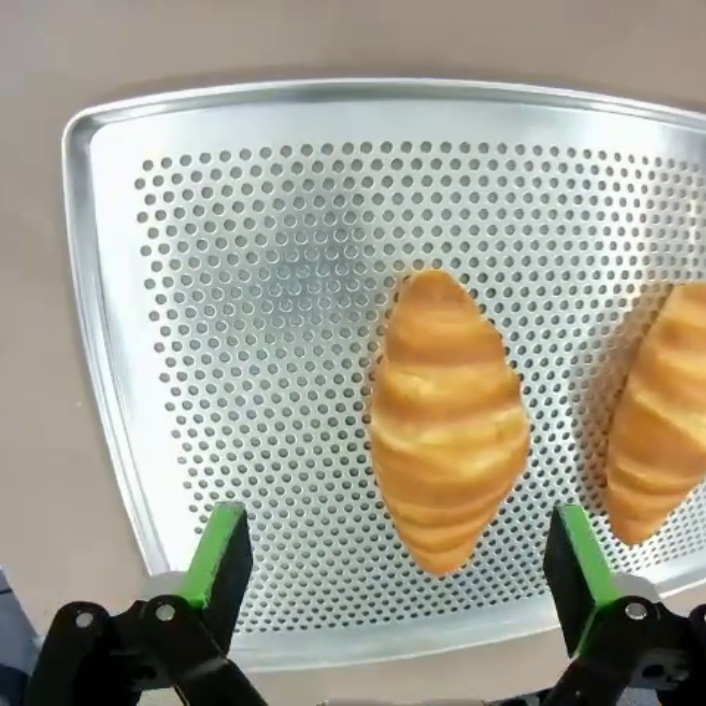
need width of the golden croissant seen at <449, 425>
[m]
~0.065 m
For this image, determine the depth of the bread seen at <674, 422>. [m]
~0.222 m
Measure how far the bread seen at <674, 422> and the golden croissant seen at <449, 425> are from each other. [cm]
~11.0 cm
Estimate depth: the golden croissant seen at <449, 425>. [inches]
~7.9 in
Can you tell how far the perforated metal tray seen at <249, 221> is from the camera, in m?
~0.204 m
